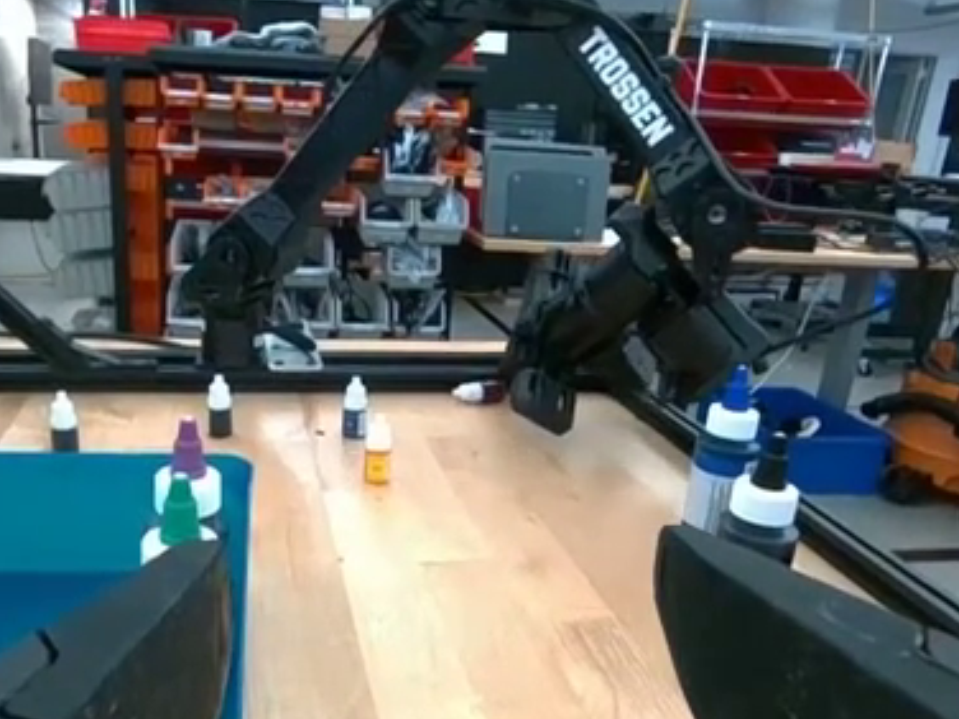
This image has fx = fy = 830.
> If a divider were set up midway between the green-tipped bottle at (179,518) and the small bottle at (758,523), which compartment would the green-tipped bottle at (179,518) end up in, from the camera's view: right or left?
Left.
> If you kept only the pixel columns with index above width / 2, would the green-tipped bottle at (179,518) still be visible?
No.
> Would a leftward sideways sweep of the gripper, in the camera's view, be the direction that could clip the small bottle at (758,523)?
No.
